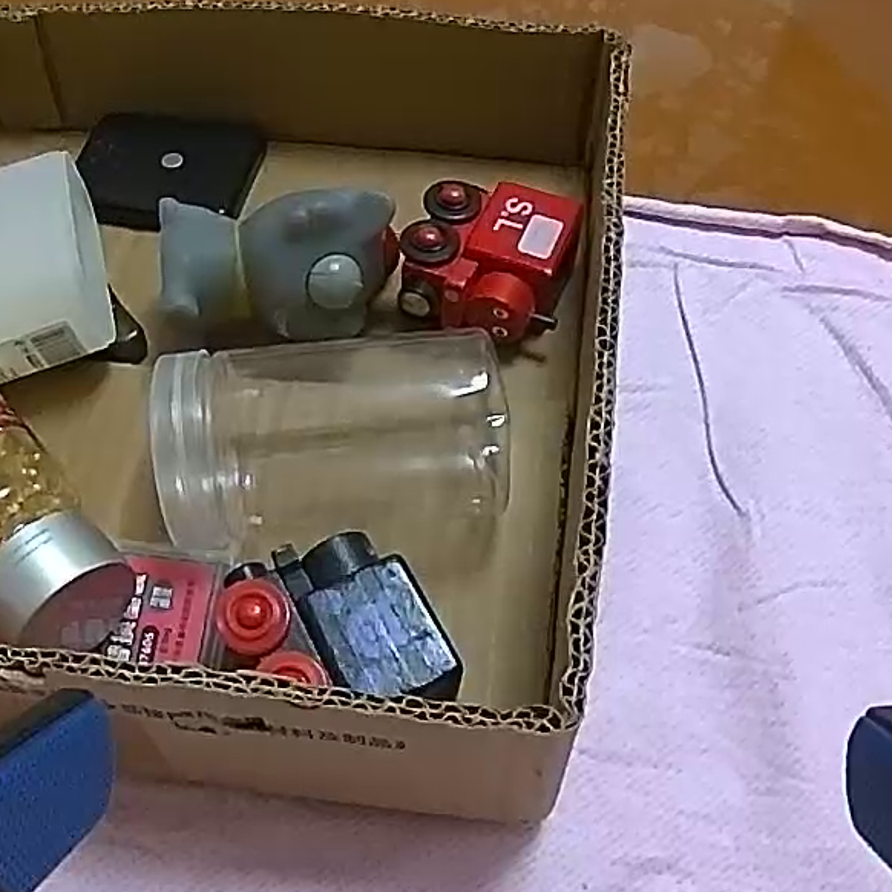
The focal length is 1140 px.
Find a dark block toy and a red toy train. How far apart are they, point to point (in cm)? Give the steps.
Dark block toy: pixel (371, 604), depth ≈ 27.9 cm
Red toy train: pixel (501, 259), depth ≈ 34.5 cm
Gap across the image ≈ 10.1 cm
Depth gap = 34.5 − 27.9 = 6.6 cm
Straight-line distance = √(gap across the image² + depth gap²) = √(10.1² + 6.6²) = 12.1 cm
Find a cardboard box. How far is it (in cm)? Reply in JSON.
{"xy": [601, 344], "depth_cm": 28.7}
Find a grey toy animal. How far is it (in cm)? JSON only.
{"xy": [287, 267], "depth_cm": 32.5}
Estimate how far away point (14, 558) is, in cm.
25.7
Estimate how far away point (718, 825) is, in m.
0.295
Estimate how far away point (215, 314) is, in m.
0.332
